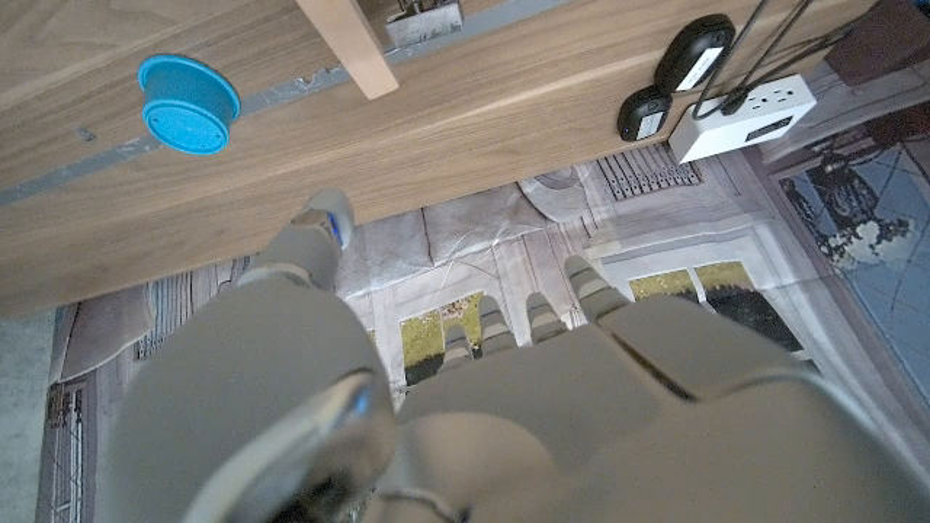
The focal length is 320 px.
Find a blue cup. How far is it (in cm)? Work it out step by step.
Pixel: (192, 99)
Opposite edges: (168, 144), (199, 63)
Size in the image = sqrt((199 - 168)^2 + (144 - 63)^2) = 87 px
Actual size: about 7.4 cm
Distance from the camera = focal length * actual size / size in the image = 320 * 7.4 / 87 = 27.2 cm
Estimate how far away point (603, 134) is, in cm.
47.4
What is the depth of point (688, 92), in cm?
42.0
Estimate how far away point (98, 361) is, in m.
0.632
